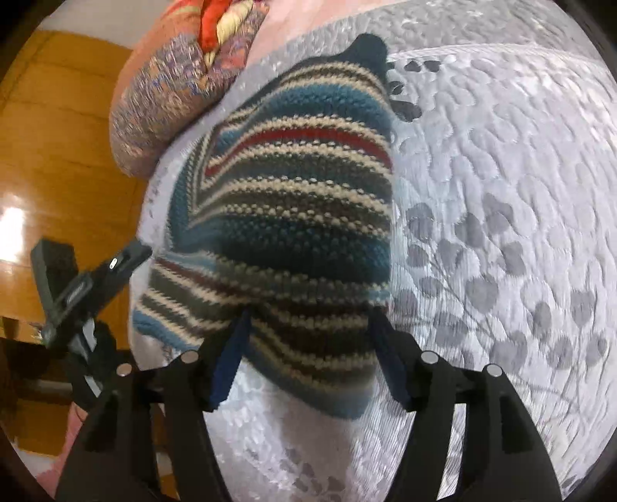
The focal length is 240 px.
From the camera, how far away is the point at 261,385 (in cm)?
22.2

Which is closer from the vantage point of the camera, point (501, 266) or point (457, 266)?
point (501, 266)

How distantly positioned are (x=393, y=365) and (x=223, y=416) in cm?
30.1

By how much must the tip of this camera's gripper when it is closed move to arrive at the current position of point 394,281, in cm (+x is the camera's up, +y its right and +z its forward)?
(1.8, 5.9, 3.0)

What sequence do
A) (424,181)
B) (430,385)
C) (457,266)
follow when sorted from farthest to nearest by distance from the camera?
(424,181)
(457,266)
(430,385)

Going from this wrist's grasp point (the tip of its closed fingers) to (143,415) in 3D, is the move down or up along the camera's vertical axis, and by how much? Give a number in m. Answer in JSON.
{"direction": "down", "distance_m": 0.018}

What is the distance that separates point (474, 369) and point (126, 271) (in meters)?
0.36

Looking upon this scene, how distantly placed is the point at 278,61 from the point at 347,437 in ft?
1.64

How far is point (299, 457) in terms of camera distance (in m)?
0.18

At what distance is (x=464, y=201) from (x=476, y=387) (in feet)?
0.40

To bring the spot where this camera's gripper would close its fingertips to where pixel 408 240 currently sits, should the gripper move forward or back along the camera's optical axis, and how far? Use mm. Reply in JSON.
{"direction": "forward", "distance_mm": 28}

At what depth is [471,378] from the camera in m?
0.07

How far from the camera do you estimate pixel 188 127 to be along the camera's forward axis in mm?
478

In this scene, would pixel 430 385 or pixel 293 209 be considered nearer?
pixel 430 385

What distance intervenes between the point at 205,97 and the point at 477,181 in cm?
46.5

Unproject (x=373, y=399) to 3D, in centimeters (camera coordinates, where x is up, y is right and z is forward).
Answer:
(-10.9, 4.9, 15.1)

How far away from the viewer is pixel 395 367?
0.08 metres

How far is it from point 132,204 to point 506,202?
6.512 feet

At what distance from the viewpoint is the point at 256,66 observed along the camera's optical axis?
0.34 meters

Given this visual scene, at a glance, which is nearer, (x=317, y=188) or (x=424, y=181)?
(x=317, y=188)

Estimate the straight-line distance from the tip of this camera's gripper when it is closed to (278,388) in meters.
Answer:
0.13

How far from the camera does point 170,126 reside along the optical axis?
0.43 metres

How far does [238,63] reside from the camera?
0.37m

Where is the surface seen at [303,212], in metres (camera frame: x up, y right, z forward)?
(0.022, -0.003, 0.123)

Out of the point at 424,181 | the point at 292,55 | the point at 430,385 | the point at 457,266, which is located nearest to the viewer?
the point at 430,385

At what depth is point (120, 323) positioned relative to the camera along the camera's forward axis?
135.1 centimetres

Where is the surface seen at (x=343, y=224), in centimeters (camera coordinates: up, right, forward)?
(1.6, 1.8, 12.1)
